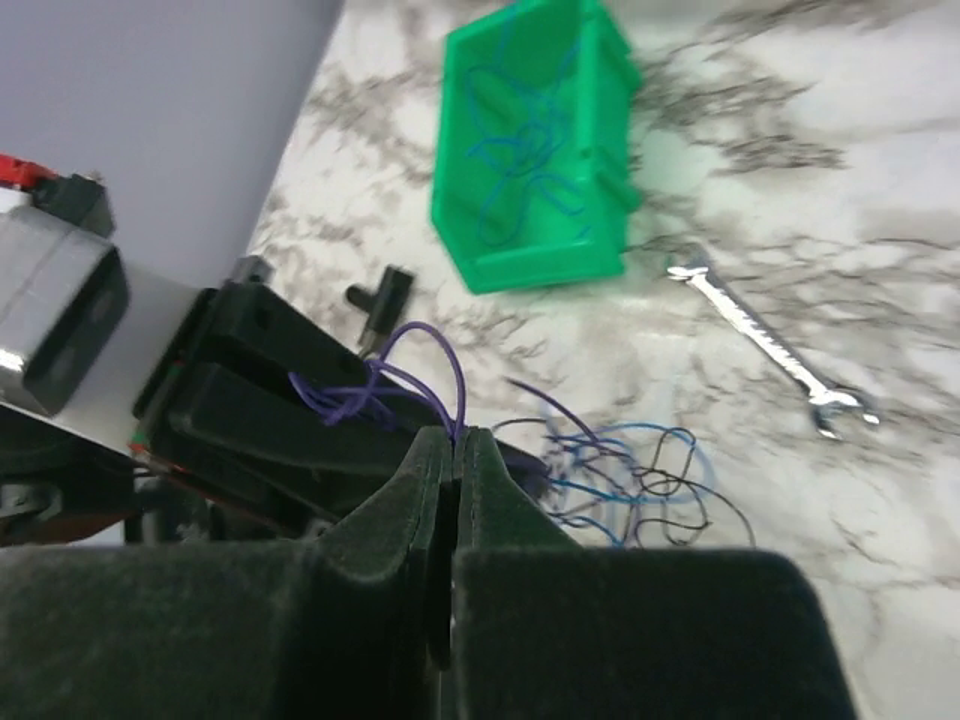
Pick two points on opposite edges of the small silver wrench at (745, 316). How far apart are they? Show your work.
Actual size ~ 12.0 cm
Opposite edges: (690, 261), (840, 411)
Apparent size = sqrt((840 - 690)**2 + (411 - 261)**2) = 212 px
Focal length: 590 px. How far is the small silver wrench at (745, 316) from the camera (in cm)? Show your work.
Distance = focal length * actual size / apparent size = 590 * 12.0 / 212 = 33.4 cm
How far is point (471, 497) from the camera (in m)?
0.095
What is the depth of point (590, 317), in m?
0.405
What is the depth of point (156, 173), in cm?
63.6
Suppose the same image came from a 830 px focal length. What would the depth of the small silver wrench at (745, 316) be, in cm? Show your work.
Distance = focal length * actual size / apparent size = 830 * 12.0 / 212 = 47.0 cm
